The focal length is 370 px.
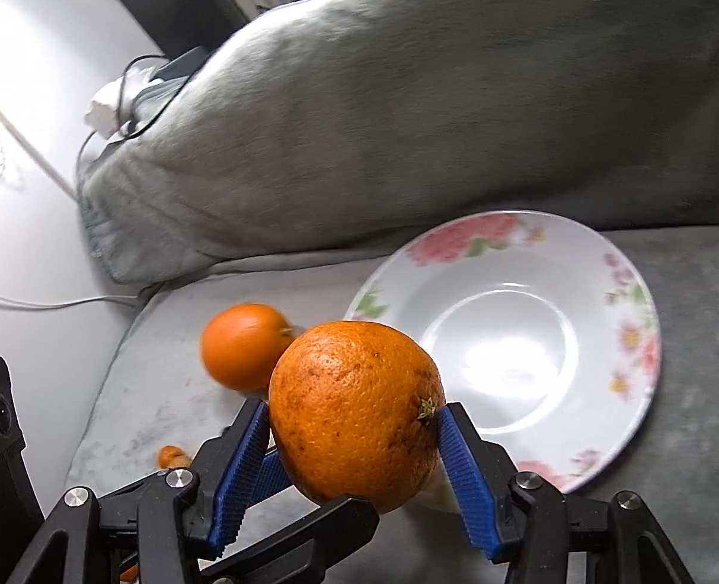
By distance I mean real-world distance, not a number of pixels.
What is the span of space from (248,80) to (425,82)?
110 mm

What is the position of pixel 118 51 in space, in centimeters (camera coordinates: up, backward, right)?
(41.9, -41.5, -40.0)

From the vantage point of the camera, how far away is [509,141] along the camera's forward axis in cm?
18.4

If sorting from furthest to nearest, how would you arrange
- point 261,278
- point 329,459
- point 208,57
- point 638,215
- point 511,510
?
1. point 261,278
2. point 208,57
3. point 638,215
4. point 329,459
5. point 511,510

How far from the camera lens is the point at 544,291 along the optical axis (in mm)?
197

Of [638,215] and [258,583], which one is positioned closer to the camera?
[258,583]

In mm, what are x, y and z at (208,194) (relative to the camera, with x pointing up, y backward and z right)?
(86, -291, -130)

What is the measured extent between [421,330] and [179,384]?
9.80 inches

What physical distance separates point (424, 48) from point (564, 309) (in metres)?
0.160

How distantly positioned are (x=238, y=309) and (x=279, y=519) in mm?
146

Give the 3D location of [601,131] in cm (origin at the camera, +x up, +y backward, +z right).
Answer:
(9.3, -15.8, 13.6)

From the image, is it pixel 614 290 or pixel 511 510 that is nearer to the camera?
pixel 511 510

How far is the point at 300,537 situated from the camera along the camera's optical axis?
3.12 inches

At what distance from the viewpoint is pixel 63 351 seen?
0.373 meters

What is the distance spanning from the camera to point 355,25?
0.155m

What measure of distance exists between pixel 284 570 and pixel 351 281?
0.238 metres

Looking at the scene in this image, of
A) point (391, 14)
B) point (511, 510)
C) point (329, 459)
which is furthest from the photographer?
point (391, 14)

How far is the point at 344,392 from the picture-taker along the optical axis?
0.101m

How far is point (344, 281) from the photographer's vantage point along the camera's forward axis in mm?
300

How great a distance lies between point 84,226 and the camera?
16.18 inches

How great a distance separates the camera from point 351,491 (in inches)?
3.79

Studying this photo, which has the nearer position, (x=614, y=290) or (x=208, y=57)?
(x=614, y=290)

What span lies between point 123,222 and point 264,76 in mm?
321
